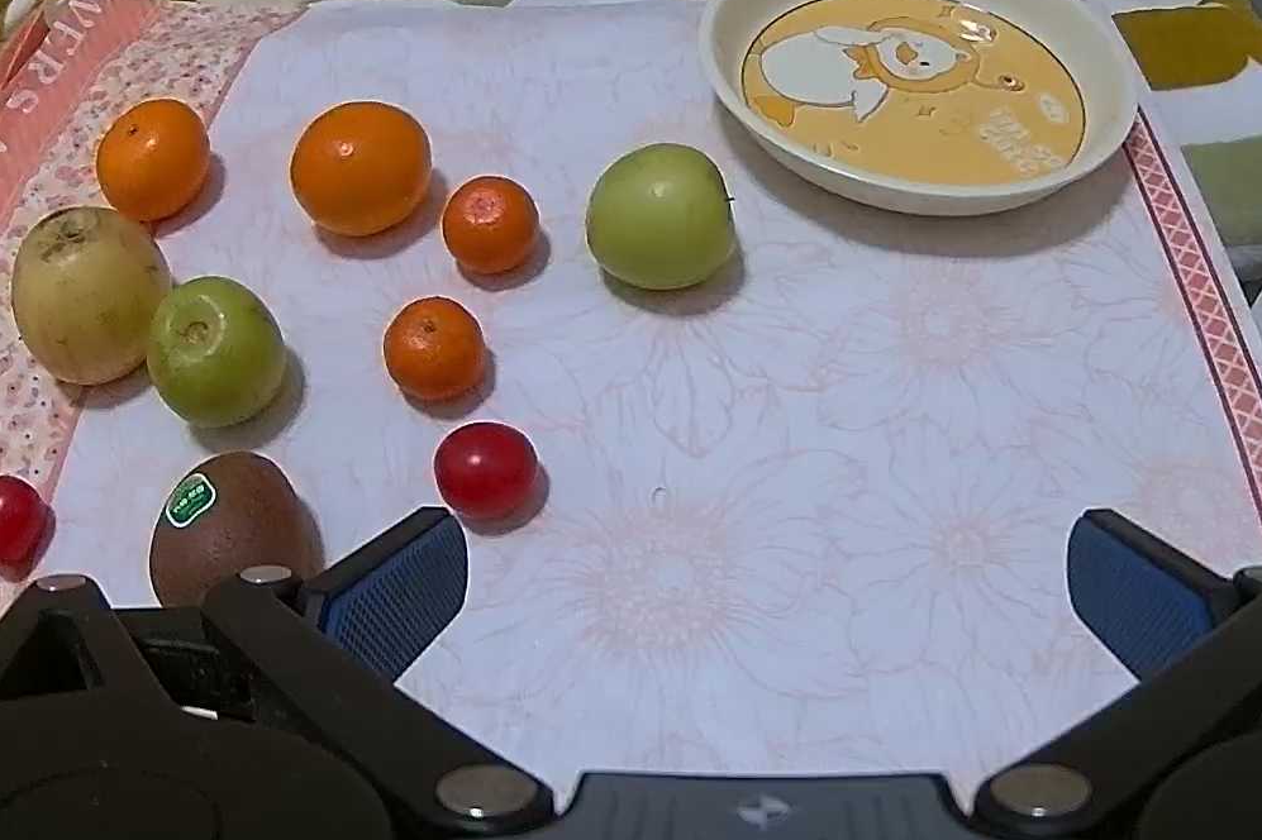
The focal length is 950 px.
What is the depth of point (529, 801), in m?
0.057
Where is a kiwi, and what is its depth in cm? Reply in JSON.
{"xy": [237, 511], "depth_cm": 25.0}
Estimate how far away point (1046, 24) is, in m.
0.456
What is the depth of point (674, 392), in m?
0.330
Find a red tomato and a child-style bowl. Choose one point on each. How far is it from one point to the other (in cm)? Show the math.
Red tomato: pixel (482, 466), depth ≈ 28.3 cm
Child-style bowl: pixel (933, 77), depth ≈ 44.0 cm
Gap across the image ≈ 23.2 cm
Depth gap = 44.0 - 28.3 = 15.7 cm
Total distance = √(gap across the image² + depth gap²) = √(23.2² + 15.7²) = 28.0 cm
